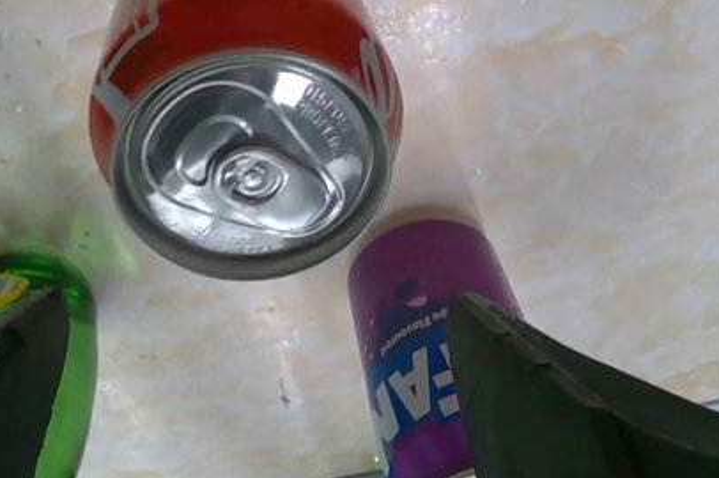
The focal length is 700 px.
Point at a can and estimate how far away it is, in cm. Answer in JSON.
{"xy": [247, 103], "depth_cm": 12.4}
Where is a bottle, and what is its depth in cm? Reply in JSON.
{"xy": [6, 277], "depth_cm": 27.5}
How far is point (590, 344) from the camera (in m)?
0.356
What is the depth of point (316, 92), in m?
0.124
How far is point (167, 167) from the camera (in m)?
0.131
